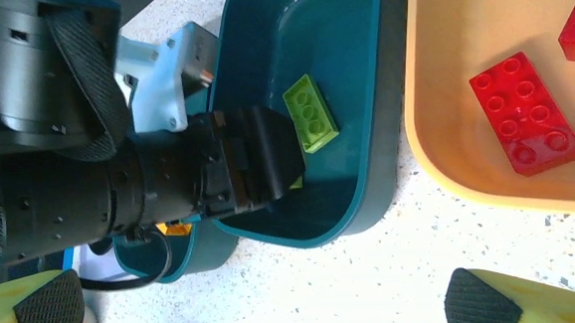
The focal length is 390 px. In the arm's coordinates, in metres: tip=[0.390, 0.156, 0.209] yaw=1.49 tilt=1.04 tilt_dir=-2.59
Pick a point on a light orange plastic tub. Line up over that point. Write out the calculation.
Light orange plastic tub: pixel (456, 52)
Going straight down, the gripper lands at: (503, 274)
Gap right in the picture ~ 0.002 m
Gap up in the picture ~ 0.138 m
Picture right, in the arm's axes = (cos(yaw), sin(yaw)) = (cos(1.49), sin(1.49)) = (0.081, 0.997)
Picture up, in the arm's axes = (-sin(yaw), cos(yaw)) = (-0.997, 0.081)
Move = gap right * picture right + gap up * picture up = 0.002 * (0.081, 0.997) + 0.138 * (-0.997, 0.081) = (-0.137, 0.013) m
Goal = tip + move = (0.390, 0.156) + (-0.137, 0.013) = (0.253, 0.169) m
Distance to move = sqrt((-0.137)**2 + 0.013**2) = 0.138 m
Lined up before moving (within 0.02 m)? 0.138 >= 0.02, so no
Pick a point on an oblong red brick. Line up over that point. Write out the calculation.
Oblong red brick: pixel (524, 113)
Going straight down, the gripper lands at: (503, 274)
Gap right in the picture ~ 0.031 m
Gap up in the picture ~ 0.086 m
Picture right, in the arm's axes = (cos(yaw), sin(yaw)) = (cos(1.49), sin(1.49)) = (0.081, 0.997)
Picture up, in the arm's axes = (-sin(yaw), cos(yaw)) = (-0.997, 0.081)
Move = gap right * picture right + gap up * picture up = 0.031 * (0.081, 0.997) + 0.086 * (-0.997, 0.081) = (-0.083, 0.038) m
Goal = tip + move = (0.390, 0.156) + (-0.083, 0.038) = (0.307, 0.194) m
Distance to move = sqrt((-0.083)**2 + 0.038**2) = 0.091 m
Lined up before moving (within 0.02 m)? 0.091 >= 0.02, so no
